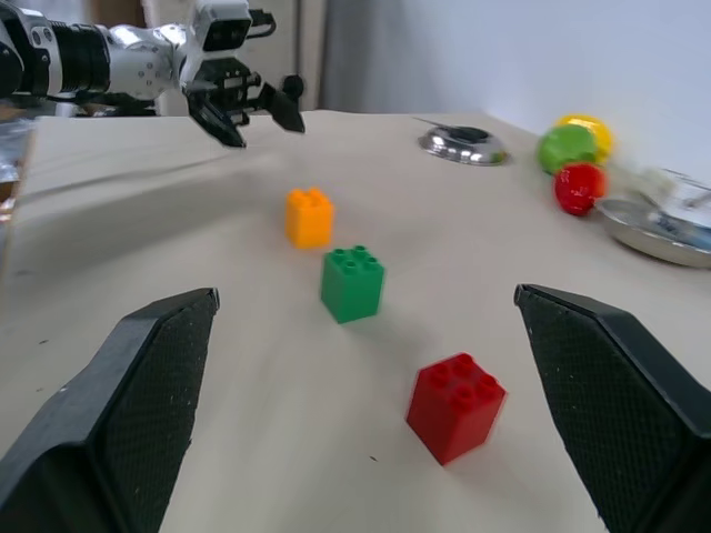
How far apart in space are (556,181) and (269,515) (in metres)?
0.49

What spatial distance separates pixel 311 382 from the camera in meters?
0.24

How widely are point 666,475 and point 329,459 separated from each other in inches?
6.61

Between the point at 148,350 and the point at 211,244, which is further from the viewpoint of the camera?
the point at 211,244

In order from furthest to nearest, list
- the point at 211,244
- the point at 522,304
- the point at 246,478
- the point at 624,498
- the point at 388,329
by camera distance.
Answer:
the point at 211,244 → the point at 388,329 → the point at 246,478 → the point at 522,304 → the point at 624,498

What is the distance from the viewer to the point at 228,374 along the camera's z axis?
243mm

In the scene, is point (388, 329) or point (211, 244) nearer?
point (388, 329)

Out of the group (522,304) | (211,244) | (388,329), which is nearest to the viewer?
(522,304)

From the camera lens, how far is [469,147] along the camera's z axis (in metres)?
0.64

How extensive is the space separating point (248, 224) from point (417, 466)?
0.858ft

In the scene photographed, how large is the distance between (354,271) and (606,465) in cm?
21.9

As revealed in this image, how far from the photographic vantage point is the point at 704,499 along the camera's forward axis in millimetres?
55

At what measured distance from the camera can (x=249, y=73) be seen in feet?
1.36

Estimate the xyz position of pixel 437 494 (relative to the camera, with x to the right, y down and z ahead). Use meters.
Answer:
(0.040, 0.103, 0.194)

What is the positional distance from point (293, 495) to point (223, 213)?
0.922 feet

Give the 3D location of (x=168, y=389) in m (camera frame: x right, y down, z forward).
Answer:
(-0.030, 0.021, 0.073)

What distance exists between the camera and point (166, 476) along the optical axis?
72mm

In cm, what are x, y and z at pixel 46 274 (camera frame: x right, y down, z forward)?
(-21.3, 0.7, 30.6)

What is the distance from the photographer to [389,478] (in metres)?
0.20

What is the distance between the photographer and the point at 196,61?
383 mm

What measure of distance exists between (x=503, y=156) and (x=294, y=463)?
0.58 metres

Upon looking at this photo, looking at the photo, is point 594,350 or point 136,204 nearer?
point 594,350

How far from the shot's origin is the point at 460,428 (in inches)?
7.73
